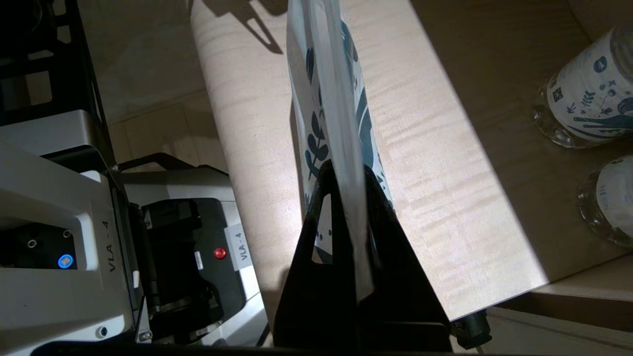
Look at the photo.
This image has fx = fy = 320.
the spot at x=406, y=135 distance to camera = 269mm
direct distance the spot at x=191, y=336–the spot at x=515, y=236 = 748mm
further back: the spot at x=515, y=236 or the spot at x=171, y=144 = the spot at x=171, y=144
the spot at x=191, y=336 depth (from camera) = 744mm
